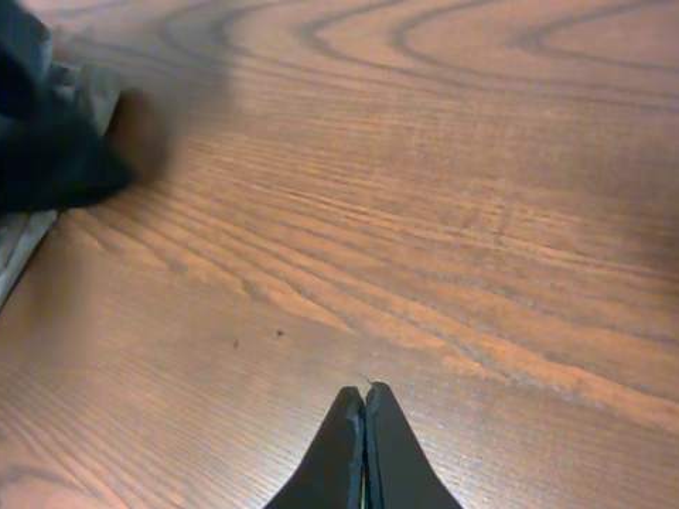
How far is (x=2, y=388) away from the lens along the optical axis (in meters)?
0.437

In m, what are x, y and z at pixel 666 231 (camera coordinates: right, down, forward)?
(0.194, -0.014, 0.260)

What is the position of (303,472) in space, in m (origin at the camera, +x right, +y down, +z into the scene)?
(-0.005, 0.029, 0.061)

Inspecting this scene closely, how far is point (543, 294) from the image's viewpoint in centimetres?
27.7

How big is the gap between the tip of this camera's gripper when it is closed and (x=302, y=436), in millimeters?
235

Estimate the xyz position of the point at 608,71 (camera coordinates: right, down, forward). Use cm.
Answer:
(18.5, -12.6, 30.3)

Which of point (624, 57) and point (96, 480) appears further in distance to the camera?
point (96, 480)

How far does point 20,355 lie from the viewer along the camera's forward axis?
1.444 feet

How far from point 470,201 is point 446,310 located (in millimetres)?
78

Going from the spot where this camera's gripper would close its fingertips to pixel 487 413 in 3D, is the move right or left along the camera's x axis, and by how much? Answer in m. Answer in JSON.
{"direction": "right", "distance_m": 0.083}

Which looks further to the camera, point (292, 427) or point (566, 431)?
point (292, 427)

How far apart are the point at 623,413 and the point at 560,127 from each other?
0.607 feet

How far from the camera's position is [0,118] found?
15.61 inches

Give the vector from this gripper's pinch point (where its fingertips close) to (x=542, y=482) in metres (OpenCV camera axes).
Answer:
(0.108, 0.092, 0.153)

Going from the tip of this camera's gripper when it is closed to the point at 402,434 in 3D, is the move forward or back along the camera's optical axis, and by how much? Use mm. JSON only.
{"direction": "back", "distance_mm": 23}

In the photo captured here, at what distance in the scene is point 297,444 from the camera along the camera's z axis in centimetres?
31.0

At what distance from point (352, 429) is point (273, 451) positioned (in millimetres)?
266

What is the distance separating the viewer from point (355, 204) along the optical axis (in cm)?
34.9

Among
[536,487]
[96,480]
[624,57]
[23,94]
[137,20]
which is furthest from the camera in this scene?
[137,20]

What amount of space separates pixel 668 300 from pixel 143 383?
0.374m

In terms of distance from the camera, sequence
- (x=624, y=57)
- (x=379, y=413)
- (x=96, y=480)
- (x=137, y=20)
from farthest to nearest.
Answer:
(x=137, y=20) > (x=96, y=480) > (x=624, y=57) > (x=379, y=413)

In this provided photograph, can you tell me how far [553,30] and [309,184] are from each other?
21.7 centimetres

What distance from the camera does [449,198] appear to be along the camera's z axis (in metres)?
0.320

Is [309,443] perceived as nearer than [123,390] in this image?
Yes

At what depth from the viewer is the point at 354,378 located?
308 mm

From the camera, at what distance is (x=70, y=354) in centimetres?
41.7

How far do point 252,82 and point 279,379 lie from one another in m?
0.273
